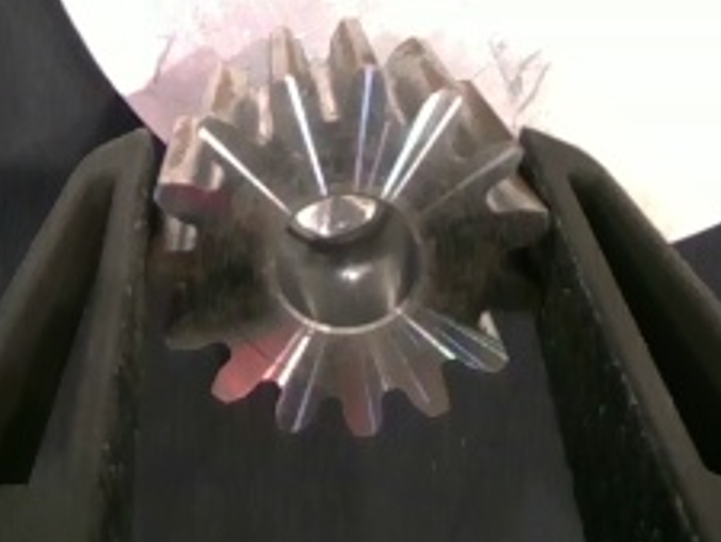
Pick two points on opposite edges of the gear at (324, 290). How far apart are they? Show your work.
Real span ≈ 4.4 cm
Edge pixels: (283, 428), (398, 47)
Apparent span = √((398 − 283)² + (428 − 47)²) = 398 px
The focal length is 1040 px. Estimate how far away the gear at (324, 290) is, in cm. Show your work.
Depth = focal length × real span ÷ apparent span = 1040 × 4.4 ÷ 398 = 11.5 cm
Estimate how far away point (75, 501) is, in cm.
7.3
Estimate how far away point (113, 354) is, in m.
0.087
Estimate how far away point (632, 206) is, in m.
0.103
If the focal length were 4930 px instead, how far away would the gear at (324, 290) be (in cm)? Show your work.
Depth = focal length × real span ÷ apparent span = 4930 × 4.4 ÷ 398 = 54.5 cm
